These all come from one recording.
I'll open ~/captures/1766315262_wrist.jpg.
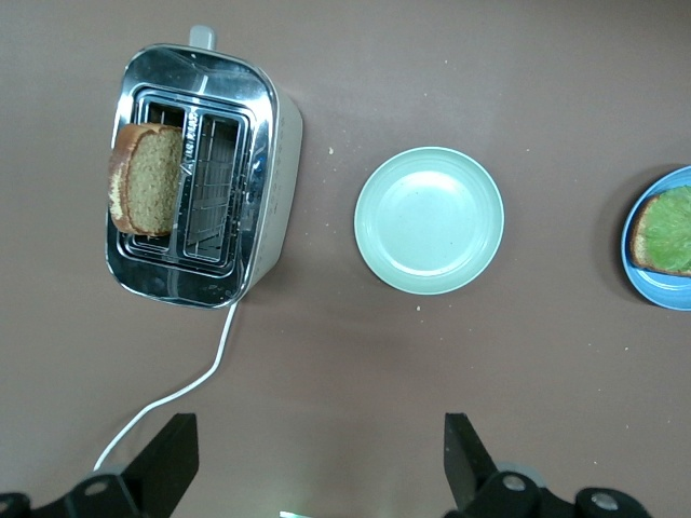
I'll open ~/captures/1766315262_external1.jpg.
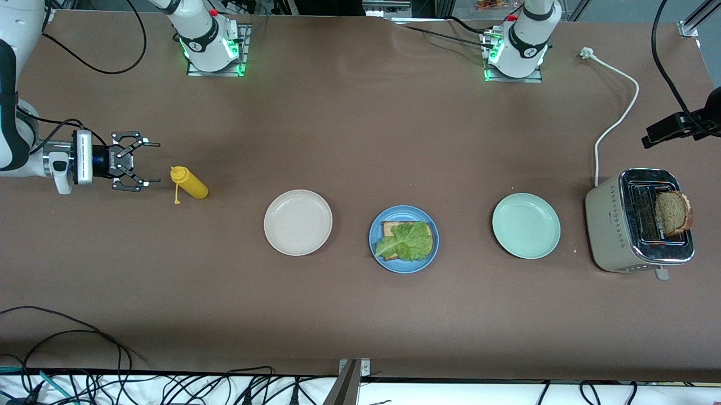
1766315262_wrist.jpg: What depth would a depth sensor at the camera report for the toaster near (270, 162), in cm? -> 39.9 cm
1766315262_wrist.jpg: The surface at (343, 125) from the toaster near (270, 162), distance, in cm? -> 19.4 cm
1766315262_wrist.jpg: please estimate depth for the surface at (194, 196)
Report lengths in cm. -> 41.0 cm
